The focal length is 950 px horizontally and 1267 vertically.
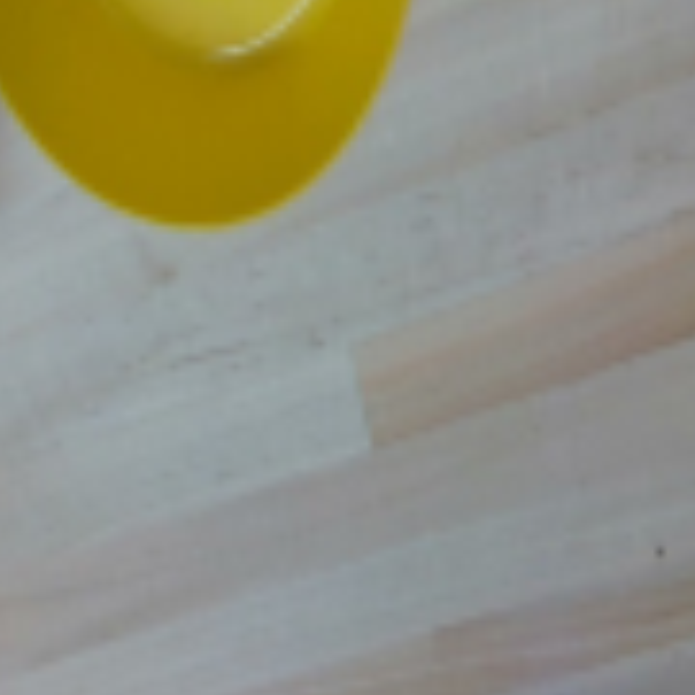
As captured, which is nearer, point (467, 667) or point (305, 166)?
point (305, 166)

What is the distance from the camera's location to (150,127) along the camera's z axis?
0.897ft

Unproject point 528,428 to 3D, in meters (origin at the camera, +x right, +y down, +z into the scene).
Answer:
(0.065, 0.022, 0.344)

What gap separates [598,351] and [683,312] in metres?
0.029

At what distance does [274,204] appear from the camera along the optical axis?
0.257 meters

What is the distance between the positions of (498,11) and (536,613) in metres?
0.185

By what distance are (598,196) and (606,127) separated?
18mm

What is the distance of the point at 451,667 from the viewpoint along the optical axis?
1.291 feet

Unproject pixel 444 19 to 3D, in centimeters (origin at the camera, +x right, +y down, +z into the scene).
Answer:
(2.8, -7.2, 28.1)

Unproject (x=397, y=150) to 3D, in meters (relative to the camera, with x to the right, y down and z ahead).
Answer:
(0.016, -0.046, 0.298)

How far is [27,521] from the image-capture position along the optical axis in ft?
1.174

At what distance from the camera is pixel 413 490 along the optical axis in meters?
0.355

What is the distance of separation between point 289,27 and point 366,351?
9.0cm

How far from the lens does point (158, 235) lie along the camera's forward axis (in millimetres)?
310

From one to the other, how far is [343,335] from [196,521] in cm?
8.3

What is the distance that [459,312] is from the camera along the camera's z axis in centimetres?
32.3

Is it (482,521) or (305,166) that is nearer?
(305,166)

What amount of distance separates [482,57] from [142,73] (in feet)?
0.330

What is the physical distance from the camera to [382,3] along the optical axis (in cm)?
25.2

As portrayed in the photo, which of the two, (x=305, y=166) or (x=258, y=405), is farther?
(x=258, y=405)

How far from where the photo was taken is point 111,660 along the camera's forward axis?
0.388m
